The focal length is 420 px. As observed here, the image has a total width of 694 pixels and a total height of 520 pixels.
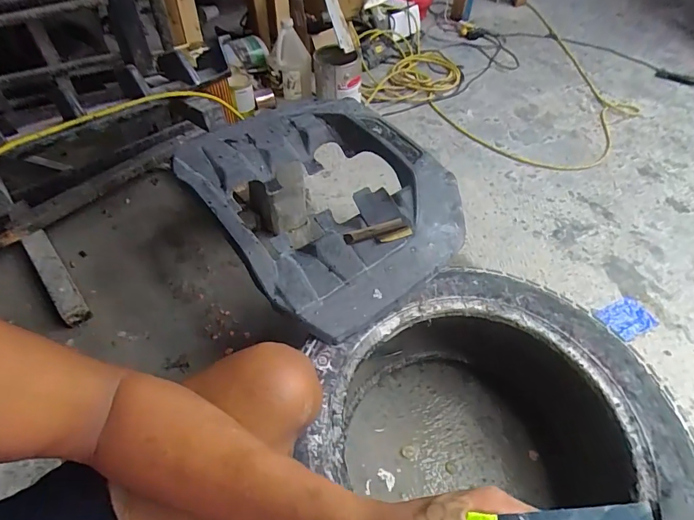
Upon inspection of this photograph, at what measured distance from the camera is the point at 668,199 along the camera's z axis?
50.08 inches

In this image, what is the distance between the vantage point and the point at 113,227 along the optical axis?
112.8cm

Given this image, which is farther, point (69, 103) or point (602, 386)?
point (69, 103)

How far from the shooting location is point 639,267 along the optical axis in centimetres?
108.4

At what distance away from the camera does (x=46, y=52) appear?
1.372 metres

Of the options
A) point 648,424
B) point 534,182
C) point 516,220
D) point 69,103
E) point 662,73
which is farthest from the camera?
point 662,73

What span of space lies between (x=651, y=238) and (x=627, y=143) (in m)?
0.485

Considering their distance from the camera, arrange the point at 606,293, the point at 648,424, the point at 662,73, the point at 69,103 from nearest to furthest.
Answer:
the point at 648,424 < the point at 69,103 < the point at 606,293 < the point at 662,73

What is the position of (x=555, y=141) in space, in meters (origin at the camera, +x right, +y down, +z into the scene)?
(0.728, -0.415, 1.457)

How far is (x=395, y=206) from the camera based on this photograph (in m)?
0.785

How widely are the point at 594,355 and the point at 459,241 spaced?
0.288 metres

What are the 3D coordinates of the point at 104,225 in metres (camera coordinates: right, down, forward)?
(-0.656, -0.092, 1.127)

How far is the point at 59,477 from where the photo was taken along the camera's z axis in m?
0.417

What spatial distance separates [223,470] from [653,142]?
1.754m

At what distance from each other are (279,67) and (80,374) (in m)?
1.386

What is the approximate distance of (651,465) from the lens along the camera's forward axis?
0.561 meters

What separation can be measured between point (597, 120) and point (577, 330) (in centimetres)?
122.6

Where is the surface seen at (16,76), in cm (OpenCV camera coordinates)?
(-111.8, -62.1, 141.3)

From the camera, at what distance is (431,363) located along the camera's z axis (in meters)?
0.861

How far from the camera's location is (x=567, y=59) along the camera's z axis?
1.922 m

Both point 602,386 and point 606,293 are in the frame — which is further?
point 606,293

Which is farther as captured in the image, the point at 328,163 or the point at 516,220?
the point at 328,163

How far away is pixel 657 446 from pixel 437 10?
7.347ft
